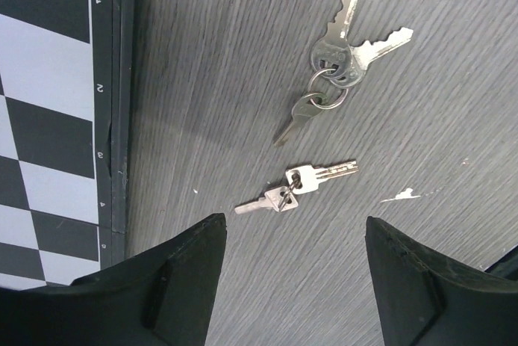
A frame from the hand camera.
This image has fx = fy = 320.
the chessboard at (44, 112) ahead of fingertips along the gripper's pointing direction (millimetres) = 33
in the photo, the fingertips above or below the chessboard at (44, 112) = below
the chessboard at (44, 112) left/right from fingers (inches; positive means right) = -4.4
